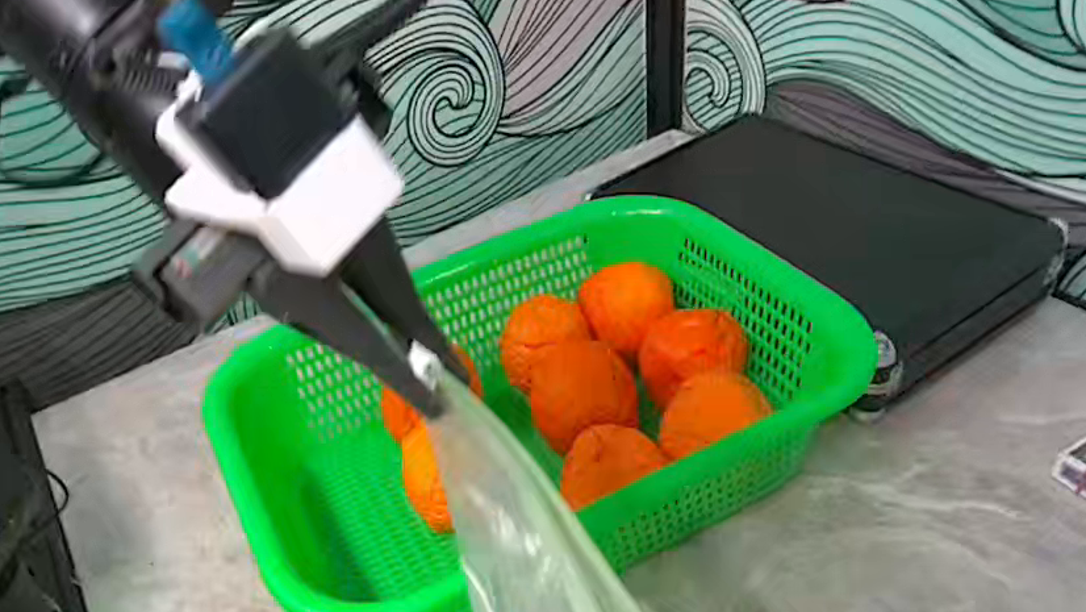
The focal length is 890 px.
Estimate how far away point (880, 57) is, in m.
0.720
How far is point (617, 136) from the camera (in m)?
0.928
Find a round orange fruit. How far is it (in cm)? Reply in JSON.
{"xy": [698, 342], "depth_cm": 57.3}
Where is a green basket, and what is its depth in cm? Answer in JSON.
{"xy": [330, 545], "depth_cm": 57.1}
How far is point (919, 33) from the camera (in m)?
0.684
